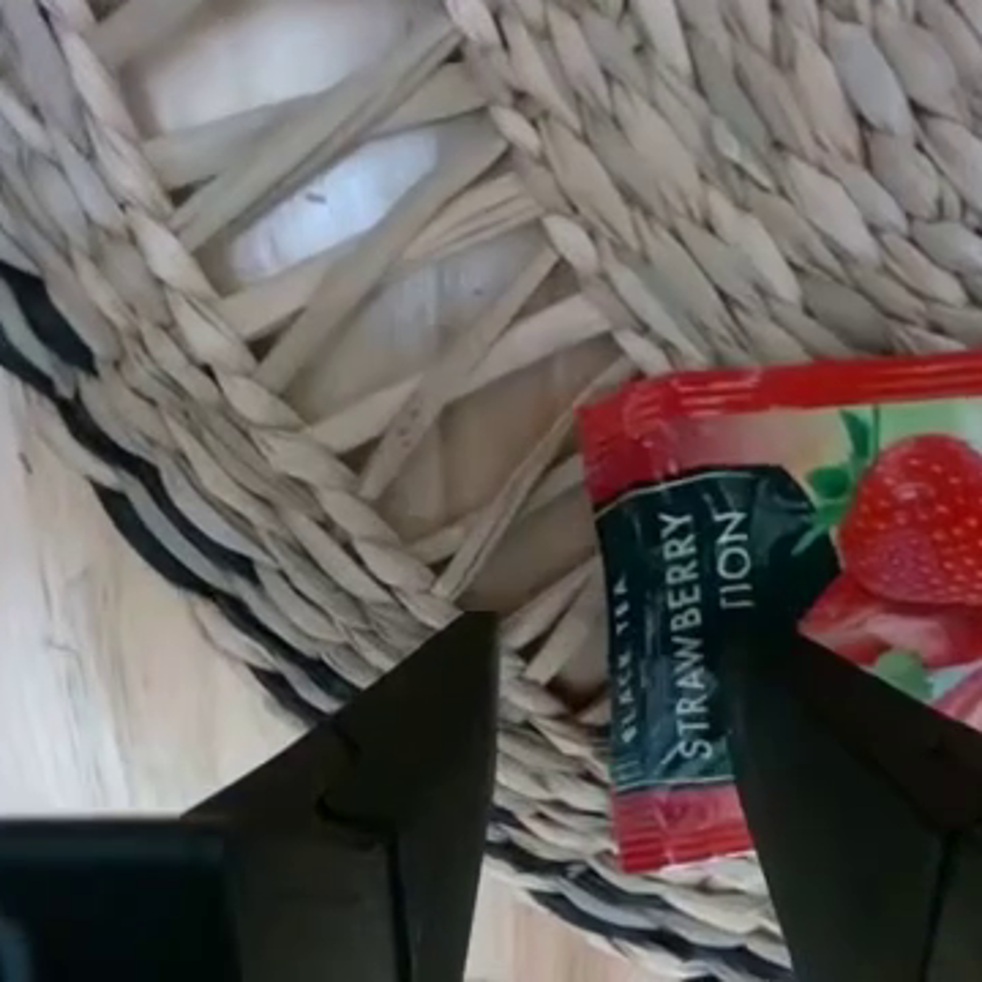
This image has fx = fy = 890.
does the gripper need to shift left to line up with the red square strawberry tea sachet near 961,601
nope
